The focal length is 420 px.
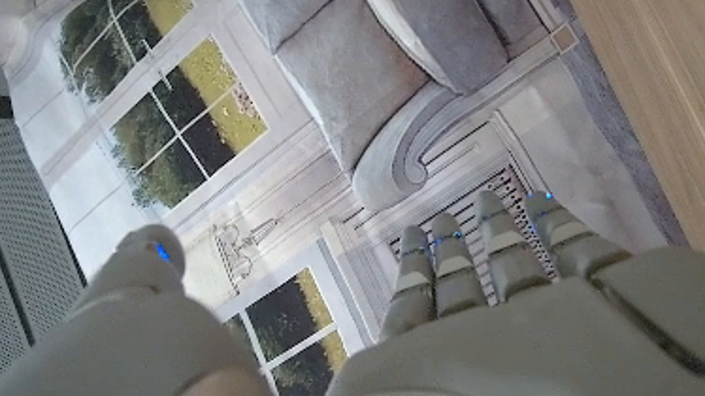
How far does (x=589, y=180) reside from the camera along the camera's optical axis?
0.485 metres

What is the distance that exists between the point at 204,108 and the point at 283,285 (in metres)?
0.275

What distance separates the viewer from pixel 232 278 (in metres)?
0.668

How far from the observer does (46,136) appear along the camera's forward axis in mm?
785

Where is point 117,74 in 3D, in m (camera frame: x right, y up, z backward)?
(-0.365, 0.179, -0.709)

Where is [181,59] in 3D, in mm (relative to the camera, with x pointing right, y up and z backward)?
(-252, 191, -664)

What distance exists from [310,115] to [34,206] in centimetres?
133.2

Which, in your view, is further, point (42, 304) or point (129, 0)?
point (42, 304)

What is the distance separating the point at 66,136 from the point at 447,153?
642mm

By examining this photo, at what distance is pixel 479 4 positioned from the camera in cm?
52.7

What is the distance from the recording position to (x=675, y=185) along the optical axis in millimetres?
407

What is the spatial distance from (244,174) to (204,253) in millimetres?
137

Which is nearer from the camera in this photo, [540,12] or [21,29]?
[540,12]

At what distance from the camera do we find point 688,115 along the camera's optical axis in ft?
1.038

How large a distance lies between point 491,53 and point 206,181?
0.460 metres

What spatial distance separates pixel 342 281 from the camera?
0.593 meters

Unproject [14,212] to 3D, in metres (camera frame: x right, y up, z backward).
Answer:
(-1.064, -0.042, -1.463)

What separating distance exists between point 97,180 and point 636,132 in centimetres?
80.3

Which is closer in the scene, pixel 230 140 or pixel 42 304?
pixel 230 140

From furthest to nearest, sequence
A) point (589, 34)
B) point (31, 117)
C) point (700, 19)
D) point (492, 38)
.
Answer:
point (31, 117) → point (492, 38) → point (589, 34) → point (700, 19)

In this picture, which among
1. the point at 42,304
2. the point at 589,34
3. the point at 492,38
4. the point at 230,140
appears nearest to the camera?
the point at 589,34

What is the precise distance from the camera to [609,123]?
1.562ft

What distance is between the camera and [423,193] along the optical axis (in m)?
0.552
